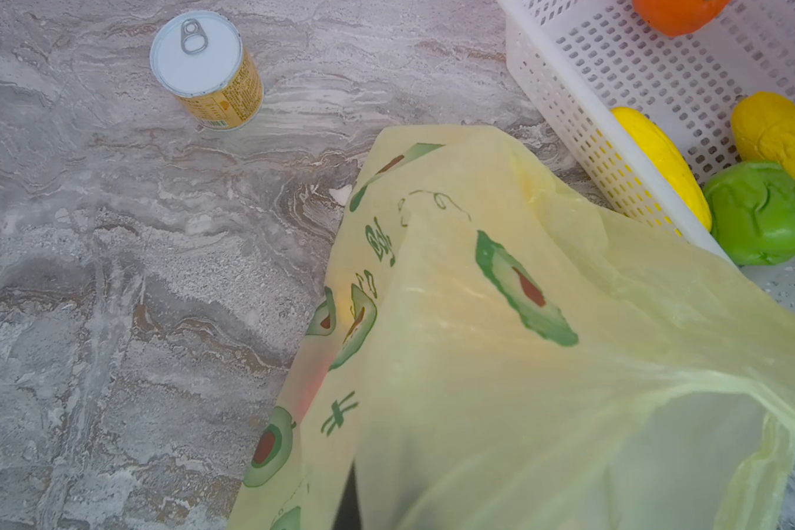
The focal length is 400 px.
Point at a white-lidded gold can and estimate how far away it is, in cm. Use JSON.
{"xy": [200, 60], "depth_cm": 32.4}
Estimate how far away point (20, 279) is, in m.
0.341
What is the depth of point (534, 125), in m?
0.380
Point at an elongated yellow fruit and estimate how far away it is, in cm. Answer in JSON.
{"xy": [775, 131], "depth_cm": 32.6}
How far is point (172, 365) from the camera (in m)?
0.325
